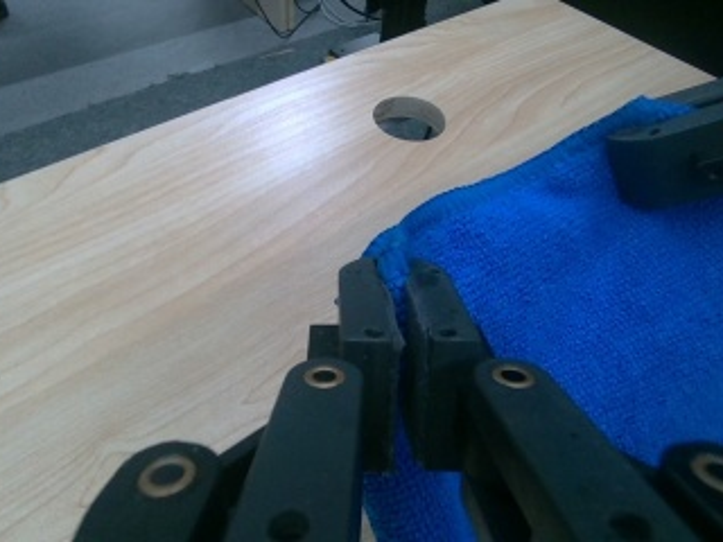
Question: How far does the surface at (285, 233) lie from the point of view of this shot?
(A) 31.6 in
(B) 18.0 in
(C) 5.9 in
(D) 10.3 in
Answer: D

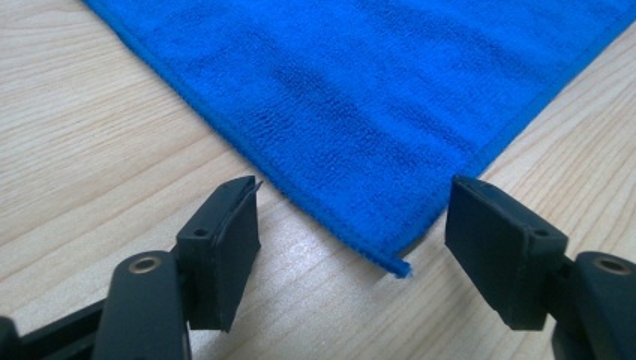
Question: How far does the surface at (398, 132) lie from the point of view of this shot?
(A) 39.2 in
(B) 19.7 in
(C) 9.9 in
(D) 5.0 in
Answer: D

